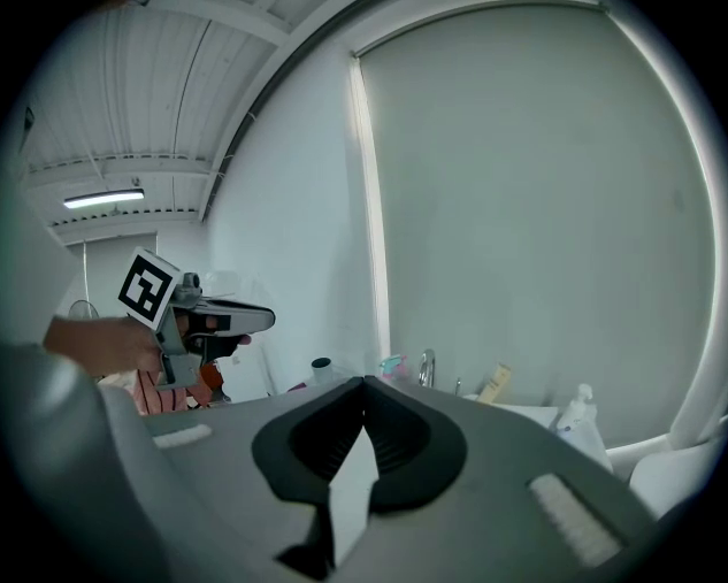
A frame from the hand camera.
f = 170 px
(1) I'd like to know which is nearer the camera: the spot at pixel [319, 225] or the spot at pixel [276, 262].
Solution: The spot at pixel [319, 225].
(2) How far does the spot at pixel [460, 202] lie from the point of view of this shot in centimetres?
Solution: Approx. 48.7 cm.
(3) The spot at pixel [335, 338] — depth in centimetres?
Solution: Approx. 74.1 cm.
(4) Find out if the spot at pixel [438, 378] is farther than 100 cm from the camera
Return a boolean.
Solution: False
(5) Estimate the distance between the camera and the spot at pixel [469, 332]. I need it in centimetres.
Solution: Approx. 53.4 cm.
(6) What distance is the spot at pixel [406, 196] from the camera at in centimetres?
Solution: Approx. 58.9 cm.
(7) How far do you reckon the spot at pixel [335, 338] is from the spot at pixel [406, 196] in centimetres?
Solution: Approx. 64.7 cm.
